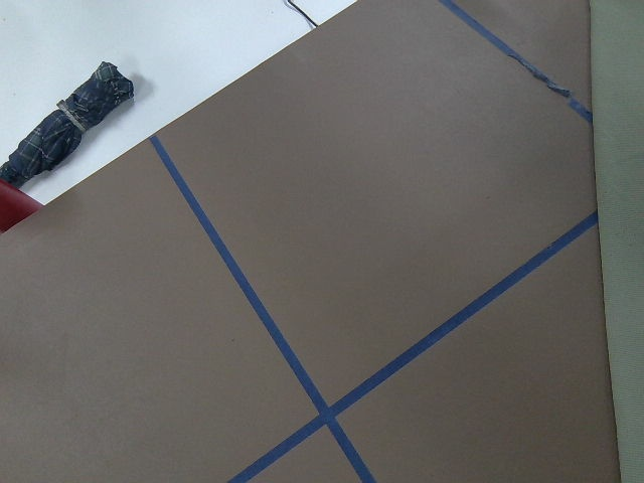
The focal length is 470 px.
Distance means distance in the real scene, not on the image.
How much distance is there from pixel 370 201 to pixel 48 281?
375mm

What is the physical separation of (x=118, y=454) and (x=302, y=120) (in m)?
0.404

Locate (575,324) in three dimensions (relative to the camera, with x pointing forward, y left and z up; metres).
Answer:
(0.422, -0.228, -0.073)

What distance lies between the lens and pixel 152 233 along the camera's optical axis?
53.1 centimetres

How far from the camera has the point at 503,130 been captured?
1.662 ft

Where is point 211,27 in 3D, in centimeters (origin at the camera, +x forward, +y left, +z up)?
(76.0, 18.0, 35.2)

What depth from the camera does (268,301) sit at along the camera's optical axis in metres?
0.480

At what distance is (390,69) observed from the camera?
56.1cm

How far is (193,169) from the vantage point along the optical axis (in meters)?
0.556

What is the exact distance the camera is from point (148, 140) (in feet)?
1.902

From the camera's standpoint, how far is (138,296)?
0.506 m

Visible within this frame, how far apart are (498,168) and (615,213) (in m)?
0.117

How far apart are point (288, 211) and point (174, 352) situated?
0.188m

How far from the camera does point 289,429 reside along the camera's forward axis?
1.412ft

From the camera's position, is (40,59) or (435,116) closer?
(435,116)

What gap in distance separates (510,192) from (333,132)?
8.09 inches

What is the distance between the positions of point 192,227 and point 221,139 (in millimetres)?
118

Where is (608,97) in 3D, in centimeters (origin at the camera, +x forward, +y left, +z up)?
(49.9, -30.6, 15.8)

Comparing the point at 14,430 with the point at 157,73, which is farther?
the point at 157,73

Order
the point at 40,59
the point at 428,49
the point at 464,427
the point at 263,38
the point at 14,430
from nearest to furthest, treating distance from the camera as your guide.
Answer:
the point at 464,427
the point at 14,430
the point at 428,49
the point at 263,38
the point at 40,59

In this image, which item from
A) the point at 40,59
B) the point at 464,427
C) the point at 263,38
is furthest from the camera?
the point at 40,59

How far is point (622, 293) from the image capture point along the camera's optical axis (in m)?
0.425

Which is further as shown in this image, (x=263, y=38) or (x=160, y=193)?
(x=263, y=38)
